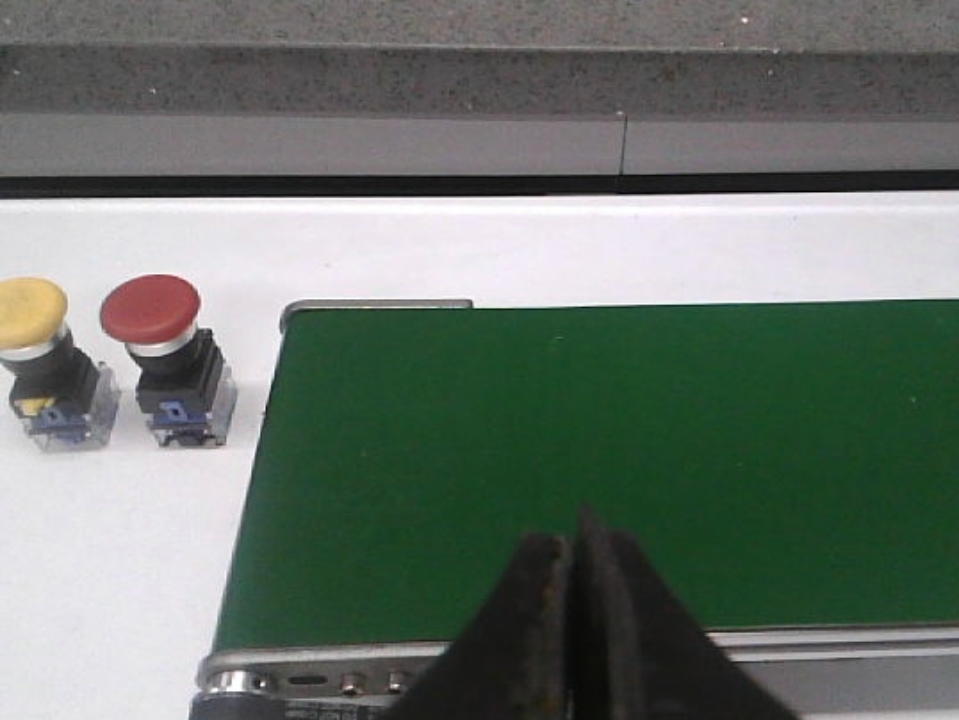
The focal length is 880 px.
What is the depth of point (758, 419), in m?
0.34
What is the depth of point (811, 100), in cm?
49.2
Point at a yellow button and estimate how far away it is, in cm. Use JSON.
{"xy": [32, 303], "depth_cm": 35.4}
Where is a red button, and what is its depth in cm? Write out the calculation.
Position in the image: (148, 310)
Edges: (102, 309), (198, 309)
Apparent size = 198 - 102 = 96 px
Actual size ≈ 3.7 cm
Distance = focal length * actual size / apparent size = 880 * 3.7 / 96 = 33.9 cm
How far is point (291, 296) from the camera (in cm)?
46.8
